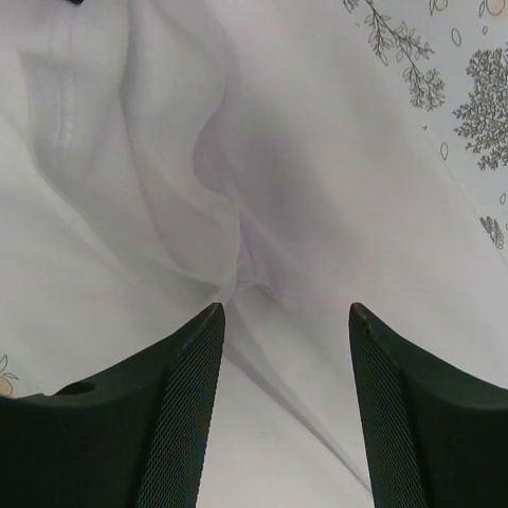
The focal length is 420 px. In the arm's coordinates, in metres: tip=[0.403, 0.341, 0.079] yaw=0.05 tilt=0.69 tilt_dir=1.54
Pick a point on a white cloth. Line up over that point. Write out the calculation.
White cloth: at (92, 242)
Going straight down, the gripper lands at: (279, 273)
Gap right in the picture ~ -0.090 m
Gap up in the picture ~ 0.017 m
Picture right, in the arm's axes = (cos(yaw), sin(yaw)) = (cos(0.05), sin(0.05)) = (0.999, 0.050)
Picture up, in the arm's axes = (-sin(yaw), cos(yaw)) = (-0.050, 0.999)
Move = gap right * picture right + gap up * picture up = -0.090 * (0.999, 0.050) + 0.017 * (-0.050, 0.999) = (-0.091, 0.012) m
New position = tip + move = (0.403, 0.341) + (-0.091, 0.012) = (0.312, 0.353) m
Distance to move = sqrt((-0.091)**2 + 0.012**2) = 0.092 m
Lined up already (within 0.02 m)? 0.092 >= 0.02, so no
